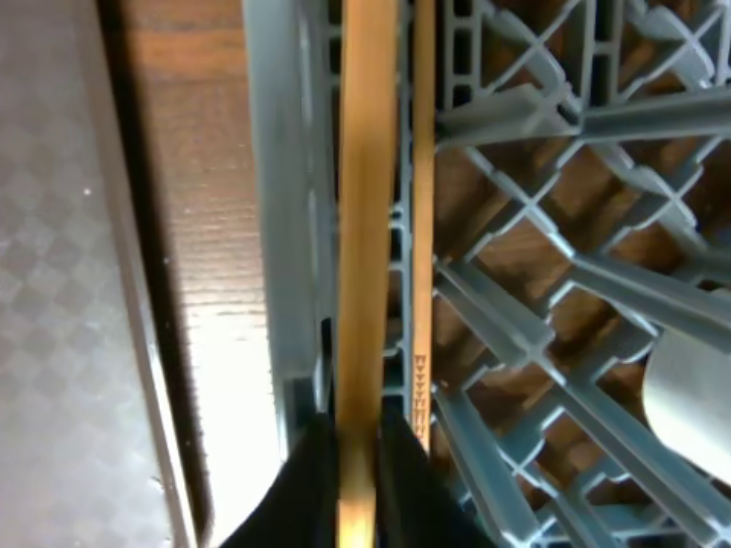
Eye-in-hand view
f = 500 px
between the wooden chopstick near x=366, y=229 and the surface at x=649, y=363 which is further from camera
surface at x=649, y=363
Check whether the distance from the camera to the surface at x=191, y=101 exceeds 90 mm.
Yes
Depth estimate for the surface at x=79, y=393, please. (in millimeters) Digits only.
198
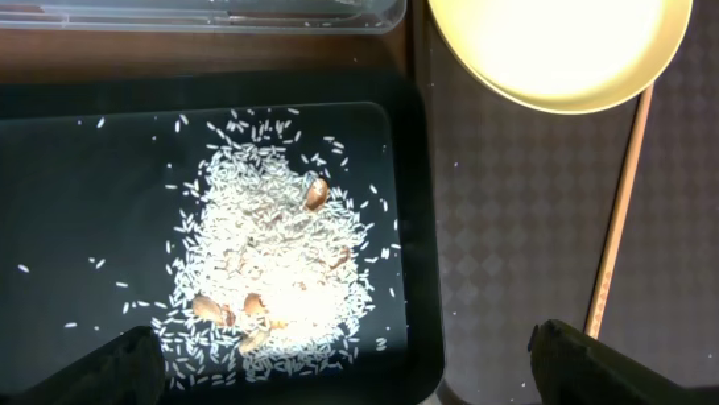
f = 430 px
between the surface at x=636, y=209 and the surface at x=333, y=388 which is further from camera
surface at x=636, y=209
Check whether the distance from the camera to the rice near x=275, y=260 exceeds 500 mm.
No
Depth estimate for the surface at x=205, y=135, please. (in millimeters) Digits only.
252
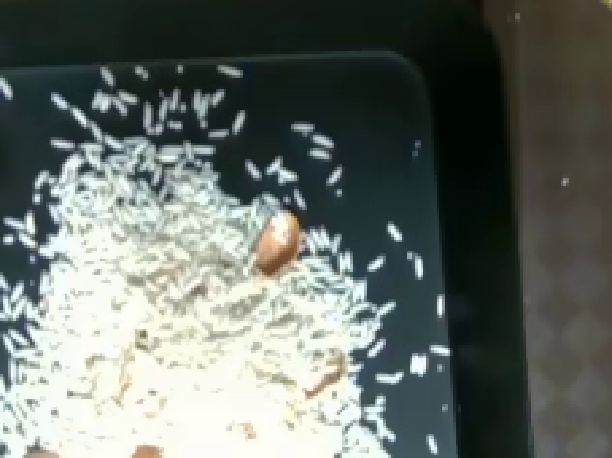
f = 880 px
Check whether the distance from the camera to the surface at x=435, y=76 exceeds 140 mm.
Yes
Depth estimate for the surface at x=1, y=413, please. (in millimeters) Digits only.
251
